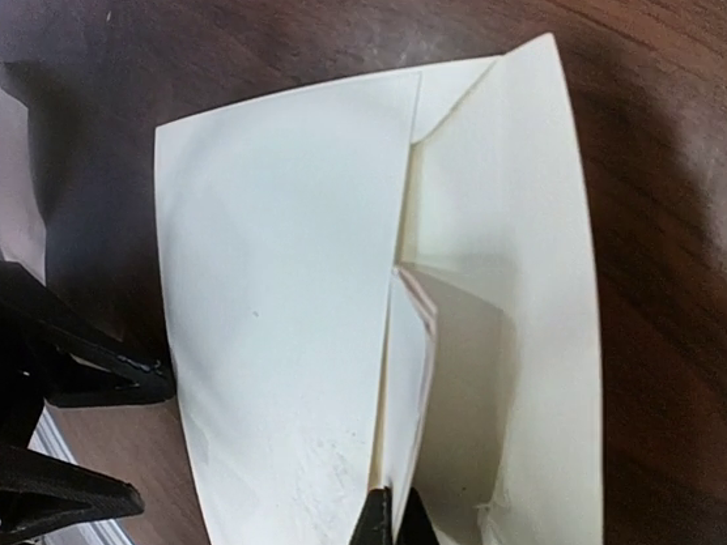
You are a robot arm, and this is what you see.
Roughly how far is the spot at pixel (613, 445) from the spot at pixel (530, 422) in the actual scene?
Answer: 1.7 centimeters.
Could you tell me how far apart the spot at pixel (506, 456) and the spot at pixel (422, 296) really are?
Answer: 3.6 centimeters.
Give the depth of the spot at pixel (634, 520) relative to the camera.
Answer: 6.8 centimeters.
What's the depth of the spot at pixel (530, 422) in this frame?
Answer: 7.5 centimeters.
